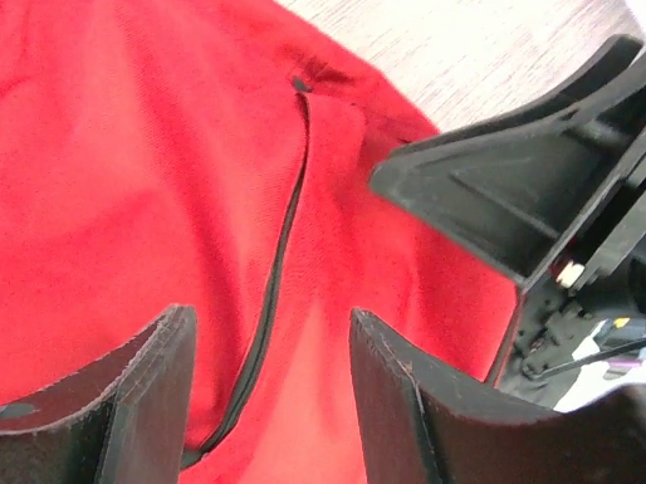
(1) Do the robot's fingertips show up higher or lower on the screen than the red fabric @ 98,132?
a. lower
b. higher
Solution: a
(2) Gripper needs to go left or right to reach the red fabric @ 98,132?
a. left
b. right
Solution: a
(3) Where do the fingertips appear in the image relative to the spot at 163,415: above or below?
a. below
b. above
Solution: b
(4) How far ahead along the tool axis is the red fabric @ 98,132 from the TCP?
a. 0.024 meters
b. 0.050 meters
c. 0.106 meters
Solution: c
